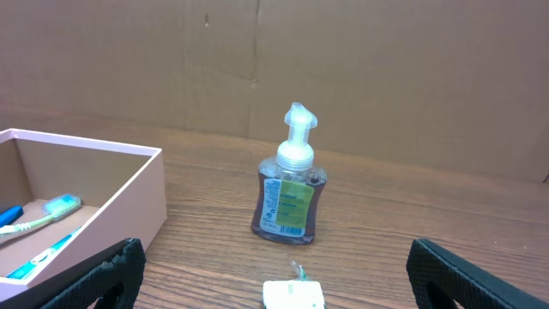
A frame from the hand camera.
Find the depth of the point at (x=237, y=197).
about 43.1 cm
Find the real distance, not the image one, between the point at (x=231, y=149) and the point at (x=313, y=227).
about 28.1 cm
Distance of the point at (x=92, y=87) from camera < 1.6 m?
yes
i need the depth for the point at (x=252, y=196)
about 43.8 cm
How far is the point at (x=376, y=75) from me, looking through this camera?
about 55.0 cm
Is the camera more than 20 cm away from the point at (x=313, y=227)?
yes
